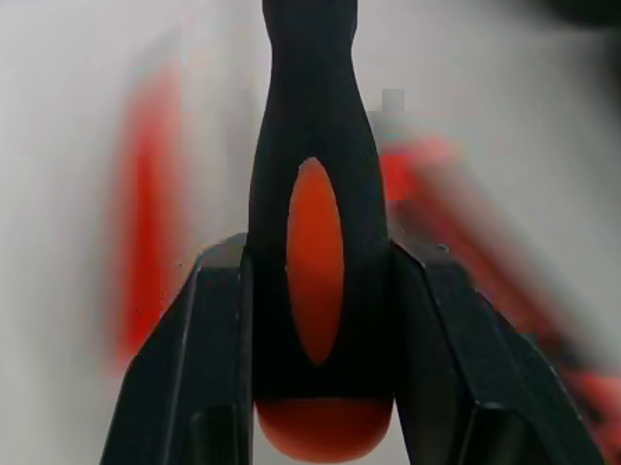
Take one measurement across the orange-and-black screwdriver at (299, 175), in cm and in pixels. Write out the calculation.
True size ≈ 1.9 cm
Opposite edges: (254, 176), (380, 174)
Size in pixels = √((380 − 254)² + (176 − 174)²) = 126 px
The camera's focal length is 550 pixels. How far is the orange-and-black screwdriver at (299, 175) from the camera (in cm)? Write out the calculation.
Depth = focal length × true size ÷ size in pixels = 550 × 1.9 ÷ 126 = 8.3 cm
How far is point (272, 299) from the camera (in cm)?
7.8
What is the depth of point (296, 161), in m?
0.081
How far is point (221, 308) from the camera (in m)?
0.068
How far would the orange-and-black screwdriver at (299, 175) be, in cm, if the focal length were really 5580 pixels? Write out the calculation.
Depth = focal length × true size ÷ size in pixels = 5580 × 1.9 ÷ 126 = 84.1 cm
